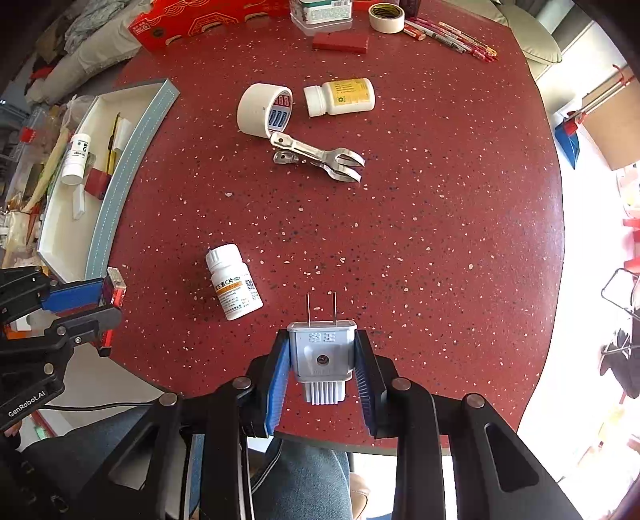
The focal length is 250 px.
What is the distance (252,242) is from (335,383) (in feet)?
0.478

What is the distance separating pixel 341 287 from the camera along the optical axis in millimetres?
209

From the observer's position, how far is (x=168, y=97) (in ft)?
0.670

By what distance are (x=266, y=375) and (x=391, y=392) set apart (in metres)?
0.045

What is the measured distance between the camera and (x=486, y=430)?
52 mm

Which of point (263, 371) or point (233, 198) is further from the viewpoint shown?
point (233, 198)

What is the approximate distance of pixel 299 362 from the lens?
111 mm

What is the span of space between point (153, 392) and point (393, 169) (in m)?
0.357

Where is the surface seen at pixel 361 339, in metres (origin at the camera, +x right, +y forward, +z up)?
(0.018, 0.108, -0.030)

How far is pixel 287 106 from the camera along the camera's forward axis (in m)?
0.200

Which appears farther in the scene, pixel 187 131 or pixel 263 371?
pixel 187 131

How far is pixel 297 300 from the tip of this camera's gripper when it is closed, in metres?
0.085

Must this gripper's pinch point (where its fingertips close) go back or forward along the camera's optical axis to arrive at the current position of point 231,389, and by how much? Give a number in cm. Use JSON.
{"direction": "back", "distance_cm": 5.5}

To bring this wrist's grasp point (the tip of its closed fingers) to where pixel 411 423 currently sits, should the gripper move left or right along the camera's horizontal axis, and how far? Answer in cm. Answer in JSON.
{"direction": "right", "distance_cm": 2.4}

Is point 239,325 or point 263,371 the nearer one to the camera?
point 263,371

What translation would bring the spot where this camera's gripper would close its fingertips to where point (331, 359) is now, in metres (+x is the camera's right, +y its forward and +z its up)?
(0.003, -0.018, -0.004)

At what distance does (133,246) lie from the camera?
0.220 metres

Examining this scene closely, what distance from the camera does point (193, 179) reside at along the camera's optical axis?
216 mm

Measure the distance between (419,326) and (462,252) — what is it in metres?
0.080

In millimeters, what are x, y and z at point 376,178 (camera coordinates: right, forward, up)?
(49, 209, 86)

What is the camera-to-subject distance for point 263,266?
21.3 centimetres

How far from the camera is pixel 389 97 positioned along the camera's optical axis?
0.685 ft

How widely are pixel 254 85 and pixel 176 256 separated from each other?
0.586 ft

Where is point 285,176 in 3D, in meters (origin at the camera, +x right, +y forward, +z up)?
(-0.034, 0.213, 0.089)

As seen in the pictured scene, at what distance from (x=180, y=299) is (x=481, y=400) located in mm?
248
